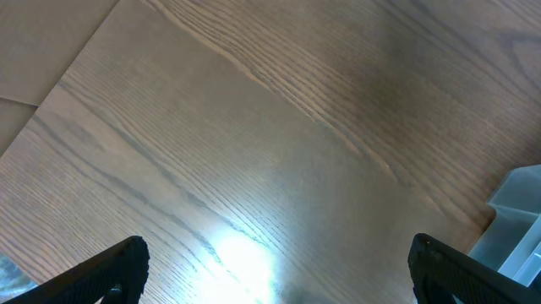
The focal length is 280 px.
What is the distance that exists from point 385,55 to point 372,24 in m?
0.052

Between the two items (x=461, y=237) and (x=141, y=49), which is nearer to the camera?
(x=461, y=237)

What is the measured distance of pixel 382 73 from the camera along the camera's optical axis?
0.395 m

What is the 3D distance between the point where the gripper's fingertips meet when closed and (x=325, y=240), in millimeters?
310

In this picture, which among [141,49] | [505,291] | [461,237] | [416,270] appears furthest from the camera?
[141,49]

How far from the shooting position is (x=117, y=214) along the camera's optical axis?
412 mm

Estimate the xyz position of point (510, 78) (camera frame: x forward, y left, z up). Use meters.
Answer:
(0.378, -0.332, 0.103)

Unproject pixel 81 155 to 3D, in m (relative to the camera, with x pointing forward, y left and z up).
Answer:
(0.424, 0.298, -0.005)

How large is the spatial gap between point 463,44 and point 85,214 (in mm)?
612

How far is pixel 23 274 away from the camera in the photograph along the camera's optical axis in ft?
1.366

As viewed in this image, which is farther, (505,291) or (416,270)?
(416,270)

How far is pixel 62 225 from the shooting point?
41.8 cm

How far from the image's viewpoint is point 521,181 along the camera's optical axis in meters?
0.348

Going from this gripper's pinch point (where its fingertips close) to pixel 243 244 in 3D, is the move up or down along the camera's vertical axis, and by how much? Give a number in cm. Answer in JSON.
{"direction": "down", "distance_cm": 9.8}

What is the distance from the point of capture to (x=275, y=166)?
397mm

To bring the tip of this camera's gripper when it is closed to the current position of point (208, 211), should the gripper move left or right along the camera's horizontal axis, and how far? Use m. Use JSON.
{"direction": "left", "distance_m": 0.093}

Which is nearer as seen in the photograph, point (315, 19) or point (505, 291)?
point (505, 291)

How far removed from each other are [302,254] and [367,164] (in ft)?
0.514

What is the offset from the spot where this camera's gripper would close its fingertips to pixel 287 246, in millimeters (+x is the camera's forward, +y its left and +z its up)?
(292, -22, -99)

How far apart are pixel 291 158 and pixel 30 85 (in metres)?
0.415

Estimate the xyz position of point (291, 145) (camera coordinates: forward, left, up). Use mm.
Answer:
(398, -26, 10)

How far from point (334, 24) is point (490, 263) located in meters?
0.378

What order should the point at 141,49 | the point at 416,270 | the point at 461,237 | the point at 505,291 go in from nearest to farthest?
the point at 505,291 < the point at 416,270 < the point at 461,237 < the point at 141,49

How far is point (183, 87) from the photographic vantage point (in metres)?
0.419

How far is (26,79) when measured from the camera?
40.7cm

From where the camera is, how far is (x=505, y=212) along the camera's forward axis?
0.348 meters

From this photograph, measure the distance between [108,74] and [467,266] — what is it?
0.501m
